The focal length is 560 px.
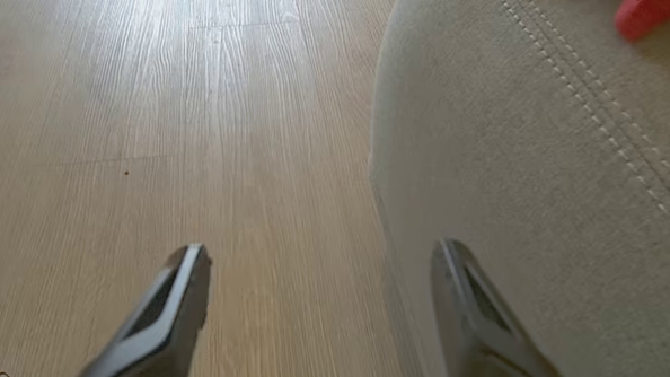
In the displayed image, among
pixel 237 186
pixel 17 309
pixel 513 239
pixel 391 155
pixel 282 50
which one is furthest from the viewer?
pixel 282 50

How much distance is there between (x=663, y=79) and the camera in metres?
0.20

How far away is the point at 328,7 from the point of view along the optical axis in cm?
91.9

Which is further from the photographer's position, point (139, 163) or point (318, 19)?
point (318, 19)

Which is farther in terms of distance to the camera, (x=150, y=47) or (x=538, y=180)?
(x=150, y=47)

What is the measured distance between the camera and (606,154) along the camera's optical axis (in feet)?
0.65

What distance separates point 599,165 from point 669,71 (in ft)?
0.14

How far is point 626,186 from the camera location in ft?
0.62

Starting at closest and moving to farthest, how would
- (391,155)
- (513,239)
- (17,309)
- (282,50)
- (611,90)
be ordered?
(611,90), (513,239), (391,155), (17,309), (282,50)

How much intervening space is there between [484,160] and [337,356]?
0.30 meters

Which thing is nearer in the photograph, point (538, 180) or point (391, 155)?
point (538, 180)

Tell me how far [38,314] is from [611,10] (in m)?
0.53

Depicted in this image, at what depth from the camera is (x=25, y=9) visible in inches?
35.77

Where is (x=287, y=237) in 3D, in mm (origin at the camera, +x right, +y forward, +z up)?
(-51, 588, -52)

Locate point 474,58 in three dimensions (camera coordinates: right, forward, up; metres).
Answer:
(0.070, 0.278, 0.065)

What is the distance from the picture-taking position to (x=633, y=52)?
20.9cm

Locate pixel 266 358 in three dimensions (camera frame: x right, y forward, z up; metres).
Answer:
(-0.061, 0.497, -0.151)

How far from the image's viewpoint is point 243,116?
72.2cm

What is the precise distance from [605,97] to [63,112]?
69.8 cm

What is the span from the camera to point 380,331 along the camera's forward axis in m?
0.52

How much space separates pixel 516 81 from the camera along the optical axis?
9.70 inches

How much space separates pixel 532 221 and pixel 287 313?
0.34m

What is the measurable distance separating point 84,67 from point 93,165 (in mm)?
221
